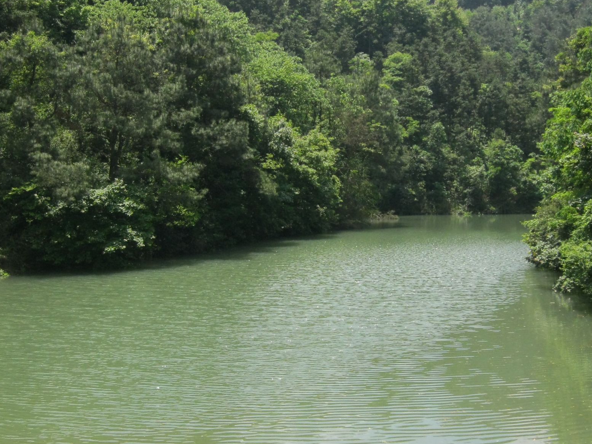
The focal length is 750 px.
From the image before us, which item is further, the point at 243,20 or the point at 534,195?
the point at 534,195

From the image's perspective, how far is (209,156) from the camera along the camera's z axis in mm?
34973

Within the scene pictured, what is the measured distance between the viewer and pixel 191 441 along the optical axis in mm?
9571

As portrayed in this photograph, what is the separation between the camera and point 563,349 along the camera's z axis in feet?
48.4

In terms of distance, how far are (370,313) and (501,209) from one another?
48.8 metres

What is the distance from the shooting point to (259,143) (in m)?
39.7

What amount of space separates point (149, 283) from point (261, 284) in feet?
13.0

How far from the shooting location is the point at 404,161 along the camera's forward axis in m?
60.4

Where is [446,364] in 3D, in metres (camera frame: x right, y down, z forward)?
(2.73, 2.59, 13.52)

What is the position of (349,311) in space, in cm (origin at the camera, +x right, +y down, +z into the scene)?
(137, 231, 1920)

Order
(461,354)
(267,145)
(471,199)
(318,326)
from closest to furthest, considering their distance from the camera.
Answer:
(461,354)
(318,326)
(267,145)
(471,199)

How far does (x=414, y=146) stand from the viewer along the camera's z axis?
64438 mm

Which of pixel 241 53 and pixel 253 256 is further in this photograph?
pixel 241 53

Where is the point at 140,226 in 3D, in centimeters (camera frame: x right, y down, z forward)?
(-610, 19, 2960)

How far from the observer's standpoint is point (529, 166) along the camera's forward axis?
62871 mm

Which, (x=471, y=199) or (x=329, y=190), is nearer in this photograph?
(x=329, y=190)

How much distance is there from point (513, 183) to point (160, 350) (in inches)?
2136

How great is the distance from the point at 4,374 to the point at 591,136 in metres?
15.7

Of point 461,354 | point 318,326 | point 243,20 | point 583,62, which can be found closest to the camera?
point 461,354

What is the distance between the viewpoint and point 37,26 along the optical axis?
31819mm

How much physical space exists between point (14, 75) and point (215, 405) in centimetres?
2320

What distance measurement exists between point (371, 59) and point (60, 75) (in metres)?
52.9

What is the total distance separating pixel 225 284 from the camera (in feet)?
80.7
